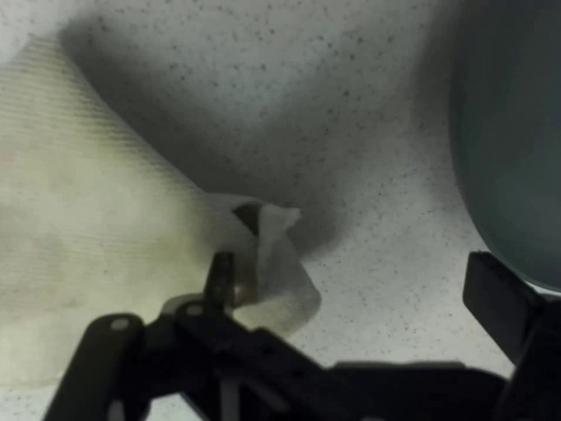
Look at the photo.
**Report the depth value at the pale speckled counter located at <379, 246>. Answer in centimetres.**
21.8 centimeters

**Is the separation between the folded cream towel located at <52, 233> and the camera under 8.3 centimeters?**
no

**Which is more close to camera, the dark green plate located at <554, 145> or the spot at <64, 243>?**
the spot at <64, 243>

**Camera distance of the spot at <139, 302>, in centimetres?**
16.3 centimeters

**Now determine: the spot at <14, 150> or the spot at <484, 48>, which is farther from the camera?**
the spot at <484, 48>

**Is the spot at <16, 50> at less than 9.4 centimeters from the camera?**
no

